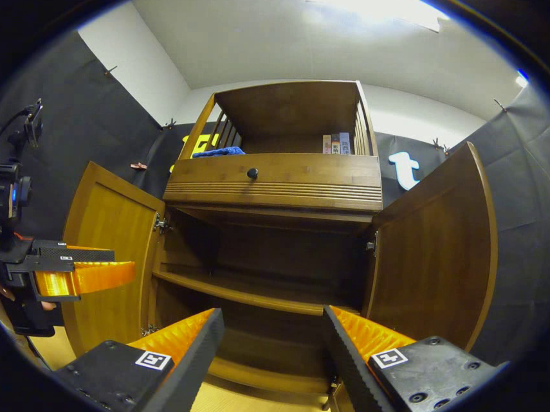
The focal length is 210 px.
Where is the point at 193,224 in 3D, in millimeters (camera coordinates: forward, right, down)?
(703, -294, 74)

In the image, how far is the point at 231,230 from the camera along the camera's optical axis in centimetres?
87.0

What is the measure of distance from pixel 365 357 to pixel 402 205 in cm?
26.7

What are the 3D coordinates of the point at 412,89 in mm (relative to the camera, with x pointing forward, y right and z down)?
(1641, 1618, -1589)

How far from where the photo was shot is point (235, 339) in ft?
2.223

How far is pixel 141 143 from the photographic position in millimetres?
1101

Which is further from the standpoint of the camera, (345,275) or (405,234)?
(345,275)

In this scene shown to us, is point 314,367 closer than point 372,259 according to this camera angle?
No

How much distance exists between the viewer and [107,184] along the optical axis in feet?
1.083

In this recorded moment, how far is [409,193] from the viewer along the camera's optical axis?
9.67 inches

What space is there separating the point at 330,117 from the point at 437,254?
82.1 cm

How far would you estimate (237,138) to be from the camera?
1.070 m

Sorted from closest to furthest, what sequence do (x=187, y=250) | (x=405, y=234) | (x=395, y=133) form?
(x=405, y=234), (x=187, y=250), (x=395, y=133)

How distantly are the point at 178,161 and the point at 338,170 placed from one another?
46.7 centimetres

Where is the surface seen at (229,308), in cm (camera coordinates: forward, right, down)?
(76.8, -19.6, 49.6)

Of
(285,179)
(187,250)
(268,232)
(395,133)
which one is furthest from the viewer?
(395,133)

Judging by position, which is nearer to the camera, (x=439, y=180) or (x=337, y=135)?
(x=439, y=180)

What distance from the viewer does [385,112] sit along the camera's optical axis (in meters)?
1.642

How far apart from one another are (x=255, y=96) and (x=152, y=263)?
81.9cm

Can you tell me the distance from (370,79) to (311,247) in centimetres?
226.8

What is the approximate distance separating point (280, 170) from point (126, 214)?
0.393 meters

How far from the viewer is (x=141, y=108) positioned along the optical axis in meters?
1.050

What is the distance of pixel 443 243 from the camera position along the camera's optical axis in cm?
15.9
